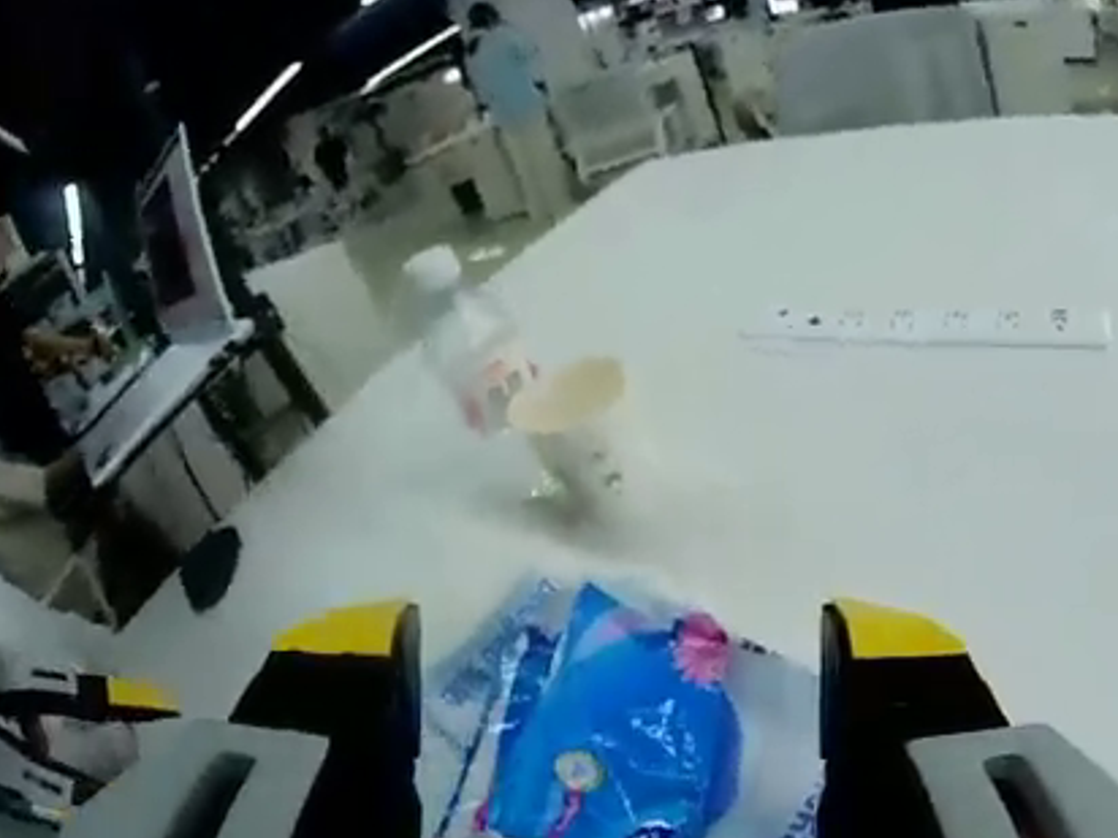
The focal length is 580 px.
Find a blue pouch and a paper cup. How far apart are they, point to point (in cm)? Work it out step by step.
Blue pouch: pixel (614, 776), depth ~ 16.8 cm
Paper cup: pixel (565, 410), depth ~ 32.5 cm
Offset in the image plane ~ 12.5 cm
Depth offset = 32.5 - 16.8 = 15.7 cm
Total distance = sqrt(offset in the image plane**2 + depth offset**2) = sqrt(12.5**2 + 15.7**2) = 20.1 cm
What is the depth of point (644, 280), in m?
0.623
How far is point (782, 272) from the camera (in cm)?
52.4
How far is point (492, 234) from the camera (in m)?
4.294
